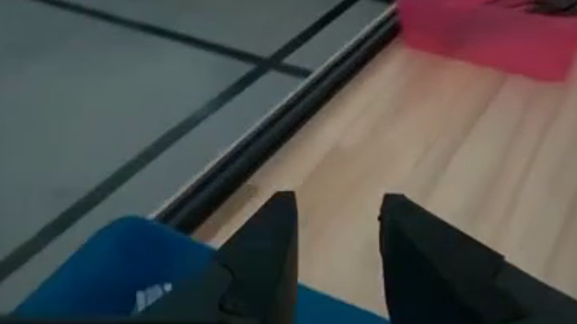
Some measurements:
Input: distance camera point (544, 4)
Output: I'd say 0.60 meters.
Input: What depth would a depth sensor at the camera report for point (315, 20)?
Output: Around 2.49 meters.
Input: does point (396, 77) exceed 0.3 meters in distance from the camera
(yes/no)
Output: yes
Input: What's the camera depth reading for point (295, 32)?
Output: Estimated at 2.42 meters.
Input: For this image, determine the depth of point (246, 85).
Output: Roughly 2.10 meters.
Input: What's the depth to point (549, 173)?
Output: 0.40 meters.
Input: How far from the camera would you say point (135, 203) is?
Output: I'd say 1.65 meters.
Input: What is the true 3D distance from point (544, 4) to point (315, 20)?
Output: That's roughly 1.95 meters.
